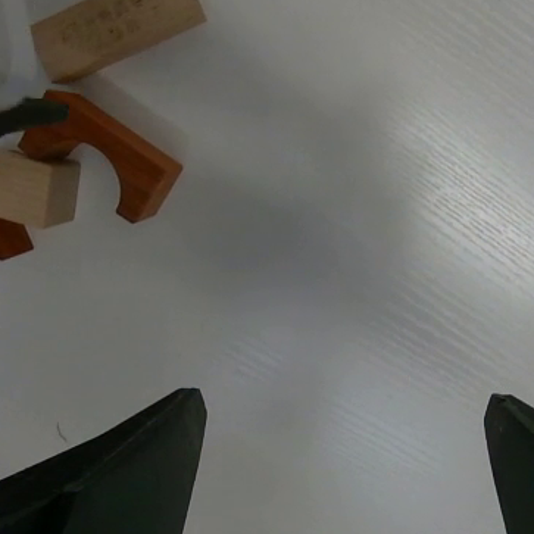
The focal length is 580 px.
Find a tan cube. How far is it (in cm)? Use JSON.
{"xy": [27, 191], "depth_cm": 25.7}
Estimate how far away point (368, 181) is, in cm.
28.1
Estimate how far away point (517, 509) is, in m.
0.12
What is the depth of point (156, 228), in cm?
29.0
